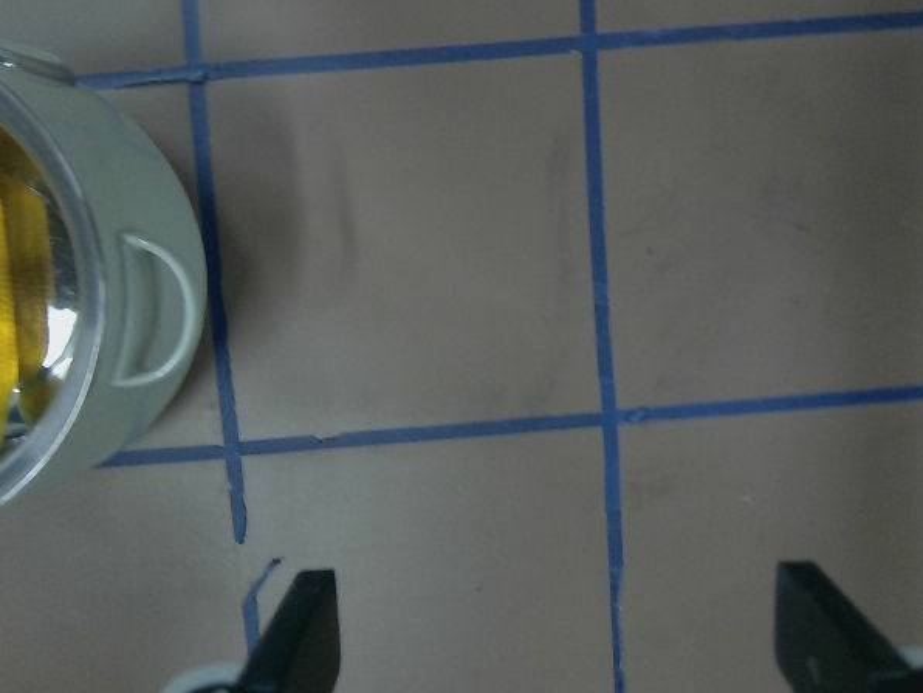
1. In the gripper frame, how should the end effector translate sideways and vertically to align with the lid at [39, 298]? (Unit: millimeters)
left: 246, then up: 46
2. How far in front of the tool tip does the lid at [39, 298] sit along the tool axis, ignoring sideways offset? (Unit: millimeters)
210
